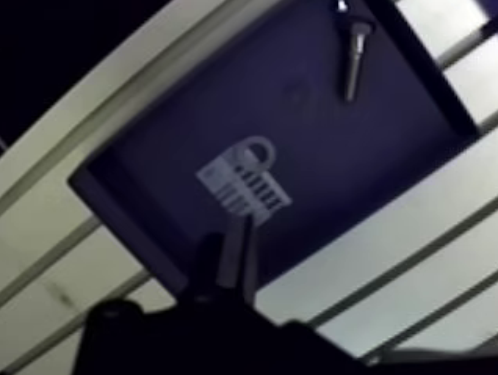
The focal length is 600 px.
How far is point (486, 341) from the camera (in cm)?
41.9
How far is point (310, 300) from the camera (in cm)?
40.1
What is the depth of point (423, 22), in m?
0.336
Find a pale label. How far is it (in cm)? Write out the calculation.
Pixel: (245, 184)
Edge pixels: (226, 149), (273, 216)
Apparent size = √((273 − 226)² + (216 − 149)²) = 82 px
Physical size ≈ 5.1 cm
Depth = focal length × physical size / apparent size = 600 × 5.1 / 82 = 37.3 cm
